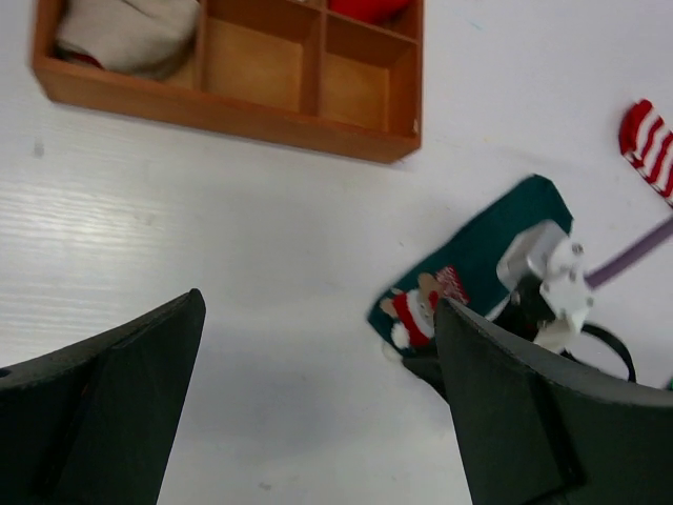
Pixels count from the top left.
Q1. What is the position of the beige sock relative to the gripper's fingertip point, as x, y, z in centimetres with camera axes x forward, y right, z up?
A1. (9.8, -11.4, 15.0)

